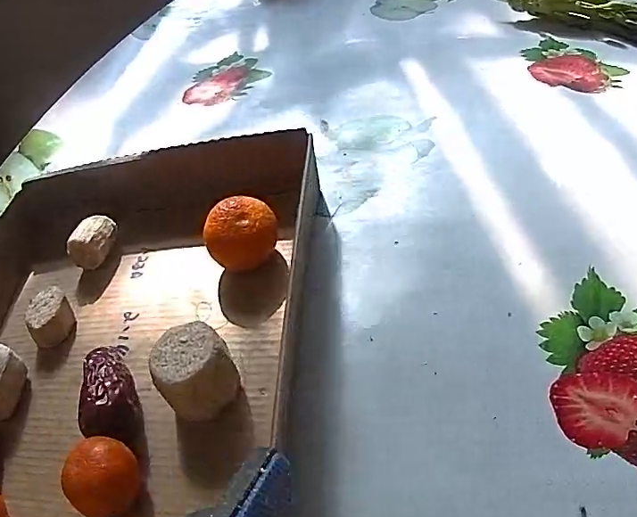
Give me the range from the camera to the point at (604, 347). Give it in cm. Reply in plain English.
Measured from the camera, the point at (604, 347) is 19.5 cm away.
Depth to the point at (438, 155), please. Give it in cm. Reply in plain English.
The point at (438, 155) has a depth from the camera of 30.0 cm.
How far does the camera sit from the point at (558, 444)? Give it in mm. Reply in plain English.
The point at (558, 444) appears at a camera distance of 174 mm.
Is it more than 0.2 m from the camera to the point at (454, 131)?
yes
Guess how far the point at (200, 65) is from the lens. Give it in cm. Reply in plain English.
The camera is separated from the point at (200, 65) by 46.3 cm.
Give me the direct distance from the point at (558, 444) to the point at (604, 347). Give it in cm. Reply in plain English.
The estimated distance from the point at (604, 347) to the point at (558, 444) is 4.8 cm.
